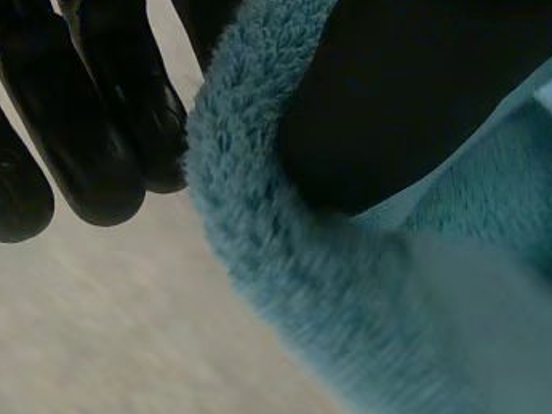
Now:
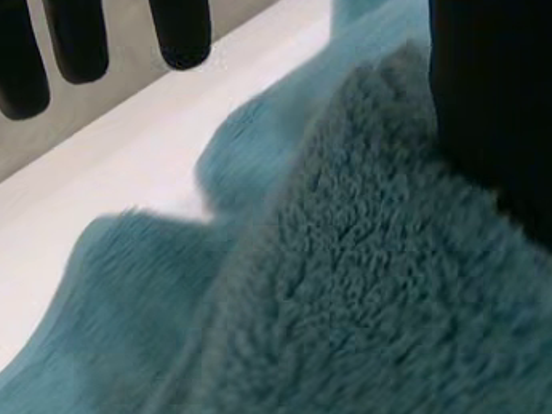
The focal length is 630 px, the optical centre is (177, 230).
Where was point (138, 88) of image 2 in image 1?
out of view
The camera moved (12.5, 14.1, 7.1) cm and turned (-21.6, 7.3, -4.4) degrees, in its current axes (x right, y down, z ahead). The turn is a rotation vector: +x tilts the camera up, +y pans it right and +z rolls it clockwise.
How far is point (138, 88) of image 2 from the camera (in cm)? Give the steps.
Same point in image 1: out of view, so can't triangulate
Estimated depth ≈ 63.9 cm
